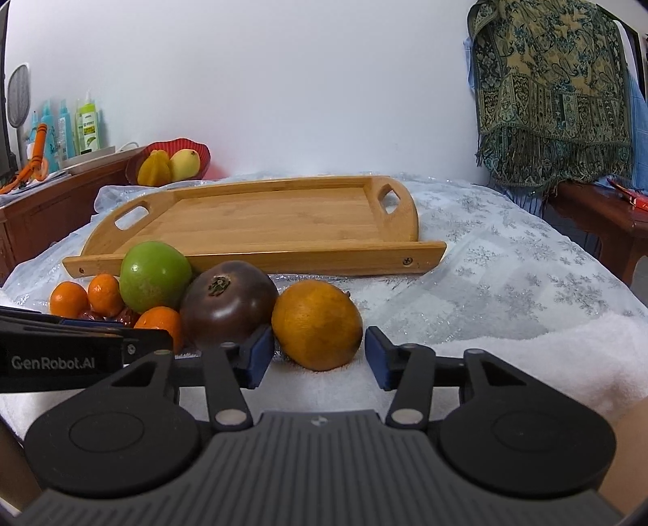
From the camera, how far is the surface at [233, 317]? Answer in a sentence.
Along the camera's viewing axis, the surface at [233, 317] is 15.8 centimetres out.

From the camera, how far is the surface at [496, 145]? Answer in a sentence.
Along the camera's viewing axis, the surface at [496, 145] is 56.1 centimetres out.

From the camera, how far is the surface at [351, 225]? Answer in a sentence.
Along the camera's viewing axis, the surface at [351, 225] is 31.3 centimetres out.

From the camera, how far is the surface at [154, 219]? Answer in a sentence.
Along the camera's viewing axis, the surface at [154, 219] is 38.5 centimetres out.

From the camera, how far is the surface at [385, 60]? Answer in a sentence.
Along the camera's viewing axis, the surface at [385, 60] is 63.0 centimetres out.

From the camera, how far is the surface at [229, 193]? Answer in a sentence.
Along the camera's viewing axis, the surface at [229, 193] is 46.0 centimetres out.

